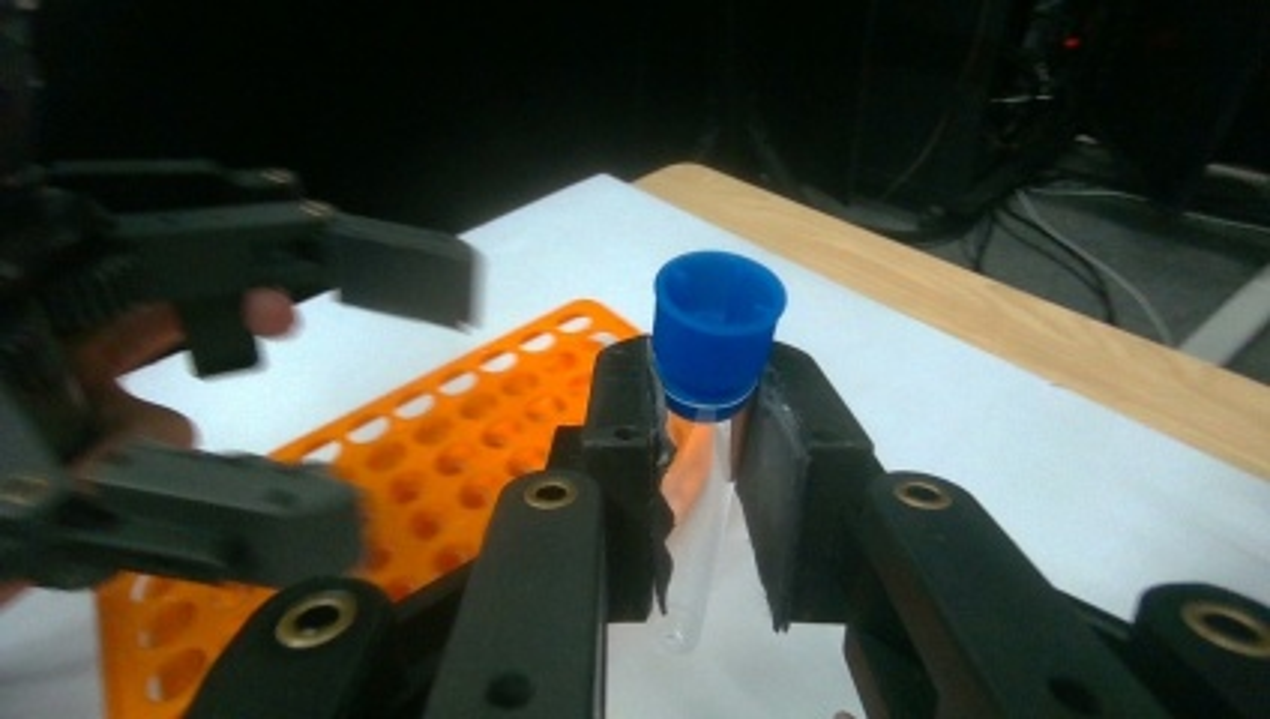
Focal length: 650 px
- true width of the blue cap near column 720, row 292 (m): 0.013
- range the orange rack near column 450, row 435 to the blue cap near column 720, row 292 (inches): 9.1
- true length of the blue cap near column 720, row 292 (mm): 20
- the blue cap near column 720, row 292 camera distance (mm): 74
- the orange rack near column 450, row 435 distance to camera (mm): 284
